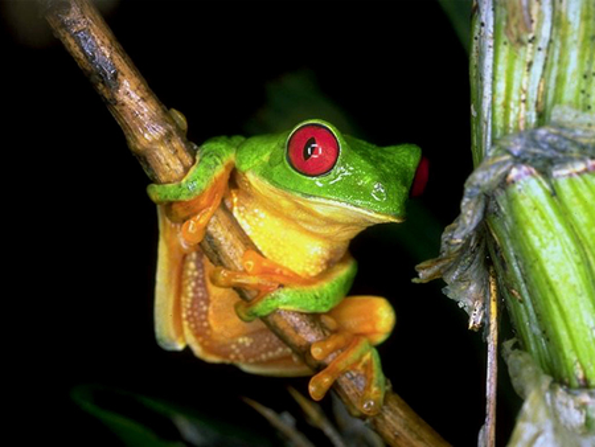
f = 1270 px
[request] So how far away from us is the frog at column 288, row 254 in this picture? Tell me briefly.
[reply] About 231 millimeters.
